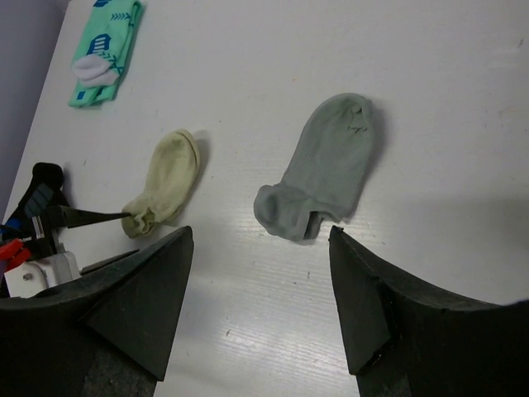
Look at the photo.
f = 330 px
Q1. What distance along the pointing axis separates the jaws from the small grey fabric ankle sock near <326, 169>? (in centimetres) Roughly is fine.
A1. 15 cm.

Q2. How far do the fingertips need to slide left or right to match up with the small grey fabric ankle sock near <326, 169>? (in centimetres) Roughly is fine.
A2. Right: 6 cm.

